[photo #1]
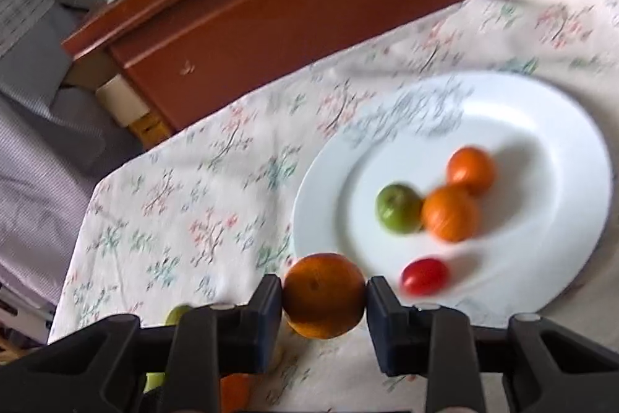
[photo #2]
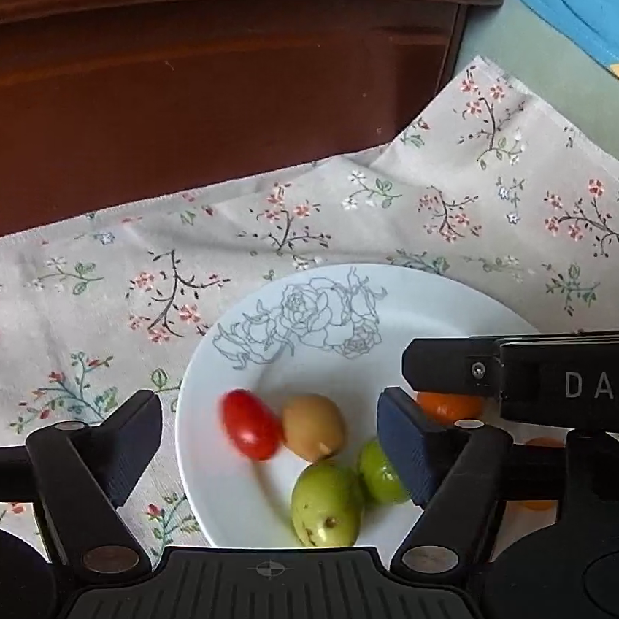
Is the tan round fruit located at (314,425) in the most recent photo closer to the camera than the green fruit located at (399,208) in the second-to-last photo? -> yes
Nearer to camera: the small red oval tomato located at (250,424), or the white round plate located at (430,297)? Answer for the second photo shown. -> the small red oval tomato
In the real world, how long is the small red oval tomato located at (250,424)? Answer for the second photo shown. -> about 3.3 cm
